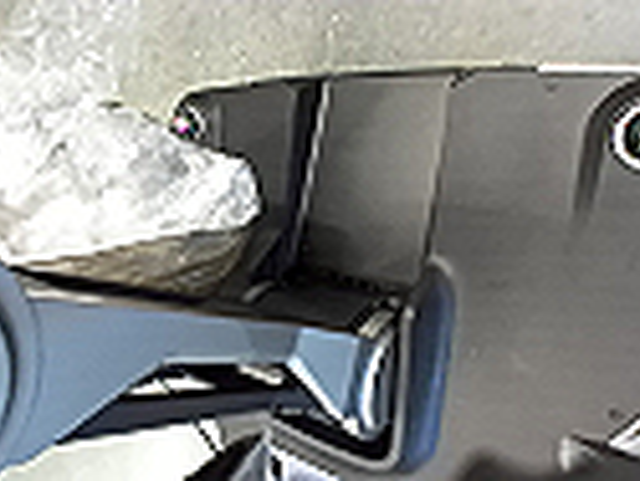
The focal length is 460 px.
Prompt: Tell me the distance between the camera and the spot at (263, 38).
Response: Approx. 88.2 centimeters

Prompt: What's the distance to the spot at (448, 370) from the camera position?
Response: Approx. 43.6 centimeters

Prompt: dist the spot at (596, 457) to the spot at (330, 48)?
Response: Approx. 80.6 centimeters

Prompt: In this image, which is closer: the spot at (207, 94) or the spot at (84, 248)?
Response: The spot at (84, 248)

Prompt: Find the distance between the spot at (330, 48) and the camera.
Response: Approx. 80.2 centimeters

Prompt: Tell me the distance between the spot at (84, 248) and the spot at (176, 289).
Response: Approx. 8.2 centimeters

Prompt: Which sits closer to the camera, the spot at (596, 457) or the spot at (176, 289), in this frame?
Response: The spot at (596, 457)

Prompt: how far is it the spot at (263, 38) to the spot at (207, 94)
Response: Approx. 31.2 centimeters

